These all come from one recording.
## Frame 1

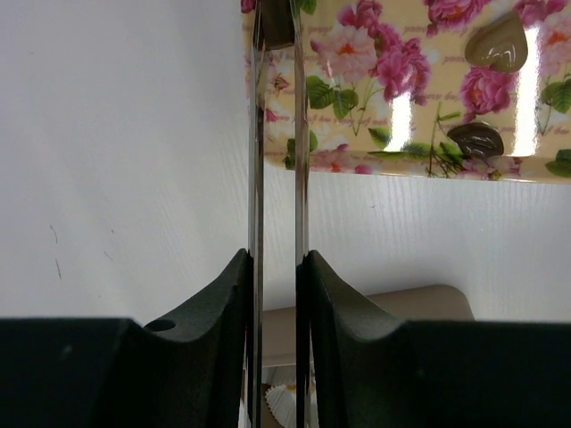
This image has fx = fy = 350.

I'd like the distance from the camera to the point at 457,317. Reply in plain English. Its depth is about 9.1in.
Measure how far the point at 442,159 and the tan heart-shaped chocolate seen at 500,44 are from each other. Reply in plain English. About 2.6in apart.
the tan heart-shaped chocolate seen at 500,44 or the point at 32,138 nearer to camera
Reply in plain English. Should be the tan heart-shaped chocolate seen at 500,44.
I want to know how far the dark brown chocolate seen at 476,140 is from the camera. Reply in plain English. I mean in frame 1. Estimated at 7.8in.
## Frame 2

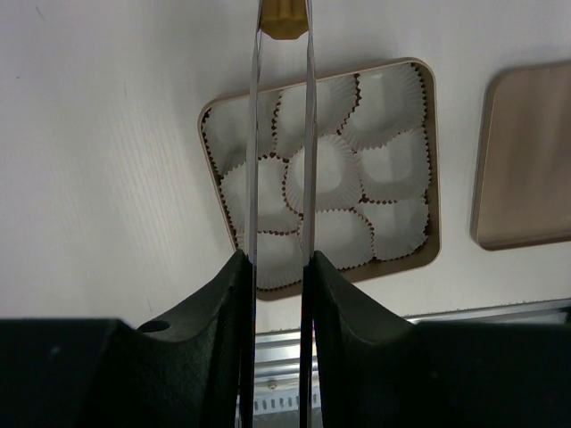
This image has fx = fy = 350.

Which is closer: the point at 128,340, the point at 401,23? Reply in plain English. The point at 128,340 is closer.
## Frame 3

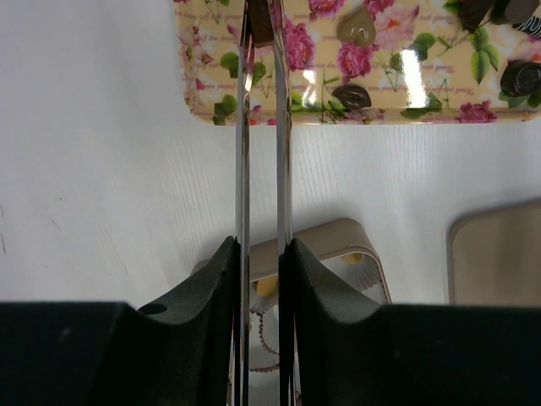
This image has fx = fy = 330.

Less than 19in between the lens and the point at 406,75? yes
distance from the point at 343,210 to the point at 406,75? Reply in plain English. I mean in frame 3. About 5.0in.
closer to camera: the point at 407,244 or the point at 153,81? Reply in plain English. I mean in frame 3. The nearer one is the point at 153,81.
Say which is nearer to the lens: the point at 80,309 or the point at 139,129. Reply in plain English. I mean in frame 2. The point at 139,129 is closer to the camera.
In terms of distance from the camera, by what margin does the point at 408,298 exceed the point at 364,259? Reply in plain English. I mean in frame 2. 2.3in more distance.
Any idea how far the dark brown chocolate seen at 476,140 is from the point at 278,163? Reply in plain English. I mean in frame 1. roughly 4.6in
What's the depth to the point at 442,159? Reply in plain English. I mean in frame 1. That's 8.4in.
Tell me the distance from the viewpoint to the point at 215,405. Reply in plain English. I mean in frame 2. Close to 2.7in.
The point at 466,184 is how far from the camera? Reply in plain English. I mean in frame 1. It's roughly 8.8in from the lens.
